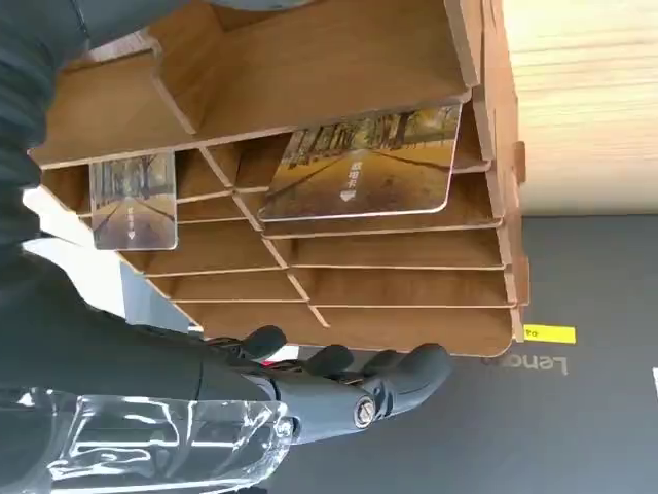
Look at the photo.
how far is the spot at pixel (324,280) from the spot at pixel (305,312) in real life
1. 7.3 centimeters
2. 31.3 centimeters
3. 15.1 centimeters
4. 3.5 centimeters
4

Of the spot at pixel (351,30) and the spot at pixel (305,312), is the latter farther from the camera?
1. No
2. Yes
2

Is the spot at pixel (537,97) further away from the camera than the spot at pixel (550,407)?
1. Yes
2. No
2

Which of the two, the spot at pixel (324,280) or the spot at pixel (634,234), is further from the camera?
1. the spot at pixel (634,234)
2. the spot at pixel (324,280)
1

distance camera the spot at pixel (498,398)
1. 31.0 centimeters
2. 21.5 centimeters
3. 44.6 centimeters
4. 64.2 centimeters
1

The spot at pixel (537,97) to the spot at pixel (634,234), how far?
1. 9.0 centimeters
2. 17.5 centimeters
2

